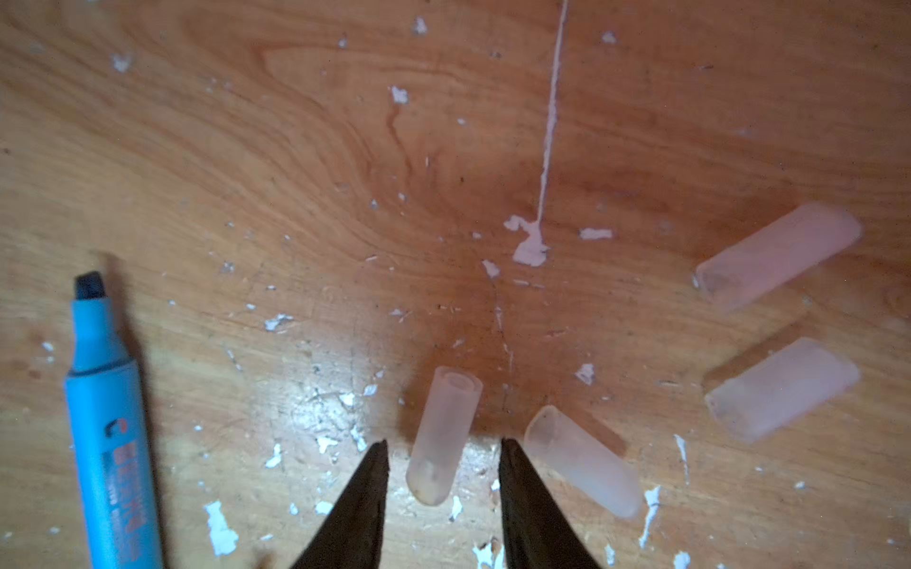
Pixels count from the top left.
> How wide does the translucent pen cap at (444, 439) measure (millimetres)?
Approximately 17 millimetres.
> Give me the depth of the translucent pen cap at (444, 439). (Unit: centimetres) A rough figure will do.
It's 11 centimetres away.
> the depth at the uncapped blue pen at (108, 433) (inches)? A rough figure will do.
Estimated at 4 inches.
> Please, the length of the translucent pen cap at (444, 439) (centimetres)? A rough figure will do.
close to 5 centimetres
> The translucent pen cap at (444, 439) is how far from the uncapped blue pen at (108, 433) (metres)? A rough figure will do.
About 0.10 metres apart.
